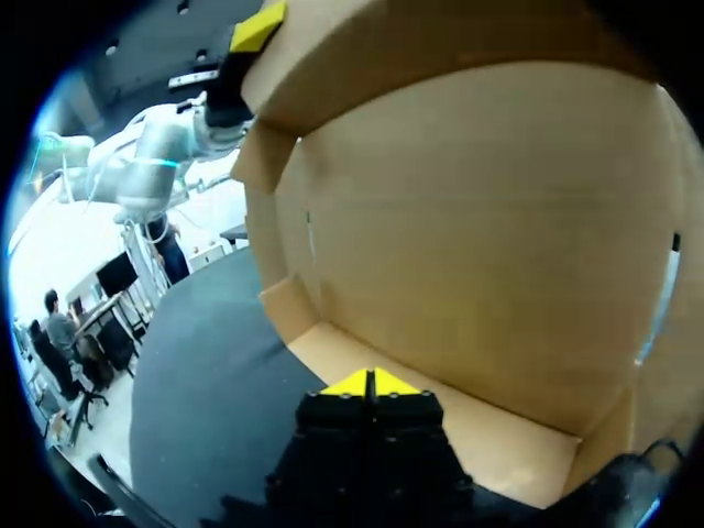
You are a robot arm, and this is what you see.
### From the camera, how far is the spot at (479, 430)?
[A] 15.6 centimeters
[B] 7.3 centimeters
[B] 7.3 centimeters

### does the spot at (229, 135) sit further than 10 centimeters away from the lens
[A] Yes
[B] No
[A] Yes

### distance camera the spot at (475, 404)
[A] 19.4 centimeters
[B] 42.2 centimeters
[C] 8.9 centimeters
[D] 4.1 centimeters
[C] 8.9 centimeters

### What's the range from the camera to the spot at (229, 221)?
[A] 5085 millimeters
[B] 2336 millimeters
[B] 2336 millimeters

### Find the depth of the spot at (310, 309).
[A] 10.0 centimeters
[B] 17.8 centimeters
[B] 17.8 centimeters

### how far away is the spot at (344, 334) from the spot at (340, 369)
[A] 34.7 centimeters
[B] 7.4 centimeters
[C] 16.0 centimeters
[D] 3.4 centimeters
[D] 3.4 centimeters

